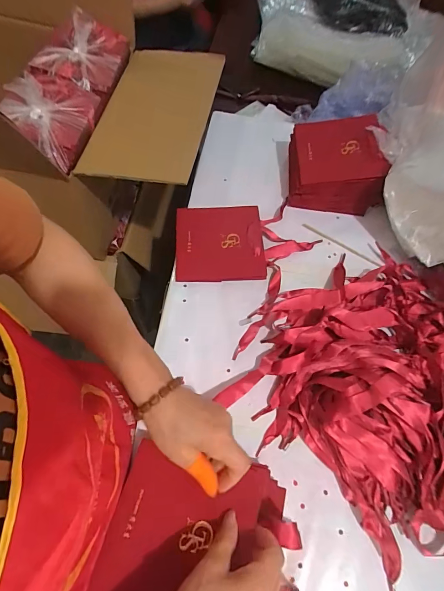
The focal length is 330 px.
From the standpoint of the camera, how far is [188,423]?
0.955 ft

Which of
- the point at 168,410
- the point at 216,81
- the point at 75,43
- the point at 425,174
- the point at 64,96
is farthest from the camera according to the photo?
the point at 216,81

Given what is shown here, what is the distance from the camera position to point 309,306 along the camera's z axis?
49.2 centimetres

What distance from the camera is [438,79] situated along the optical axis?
538mm

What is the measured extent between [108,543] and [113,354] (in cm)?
18.1

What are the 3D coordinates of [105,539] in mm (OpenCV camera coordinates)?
(-110, 232, 315)

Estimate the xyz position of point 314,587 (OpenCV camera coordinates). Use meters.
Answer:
(0.100, 0.315, 0.358)

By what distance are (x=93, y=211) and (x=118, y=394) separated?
37.2 centimetres

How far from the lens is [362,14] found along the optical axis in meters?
0.963

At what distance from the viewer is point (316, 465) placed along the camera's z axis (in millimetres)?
404

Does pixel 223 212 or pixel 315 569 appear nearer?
pixel 315 569

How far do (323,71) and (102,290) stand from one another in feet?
3.029

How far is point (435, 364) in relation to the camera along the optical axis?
0.453m

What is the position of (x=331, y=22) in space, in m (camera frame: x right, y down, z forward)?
(0.320, -0.799, 0.969)

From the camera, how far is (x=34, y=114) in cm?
52.6

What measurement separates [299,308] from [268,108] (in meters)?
0.612

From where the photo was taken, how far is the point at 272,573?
263 mm

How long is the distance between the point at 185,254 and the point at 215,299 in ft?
0.289

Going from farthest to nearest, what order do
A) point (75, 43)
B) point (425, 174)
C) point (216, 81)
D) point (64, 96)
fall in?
point (216, 81) > point (75, 43) > point (64, 96) > point (425, 174)

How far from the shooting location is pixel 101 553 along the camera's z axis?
30.9cm

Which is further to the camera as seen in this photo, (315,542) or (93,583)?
(315,542)

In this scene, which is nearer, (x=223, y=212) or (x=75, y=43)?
(x=223, y=212)

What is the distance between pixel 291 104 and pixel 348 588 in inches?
38.26
